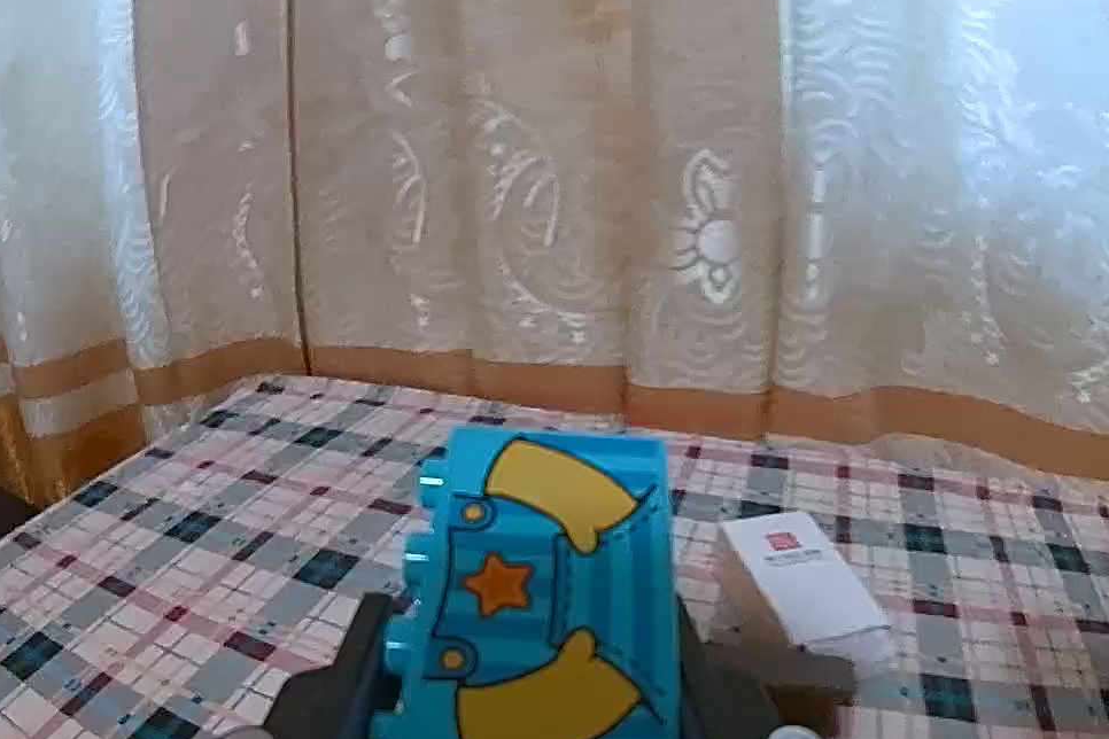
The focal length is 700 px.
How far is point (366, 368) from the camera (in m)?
0.478
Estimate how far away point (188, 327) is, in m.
0.482
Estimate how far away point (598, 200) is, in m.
0.376
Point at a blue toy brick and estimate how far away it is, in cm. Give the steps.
Location: (536, 643)
Endpoints: (393, 621), (676, 638)
Apparent span = √((676 - 393)² + (638 - 621)²) = 284 px
Actual span ≈ 4.1 cm
Distance = focal length × actual span / apparent span = 700 × 4.1 / 284 = 10.1 cm
